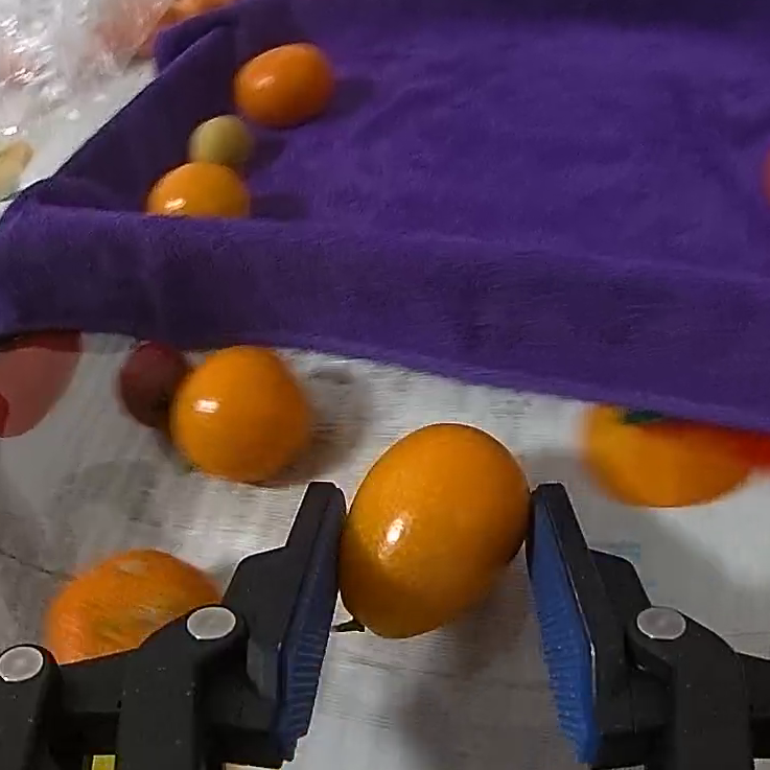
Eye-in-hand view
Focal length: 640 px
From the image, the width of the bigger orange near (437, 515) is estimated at 1 in.
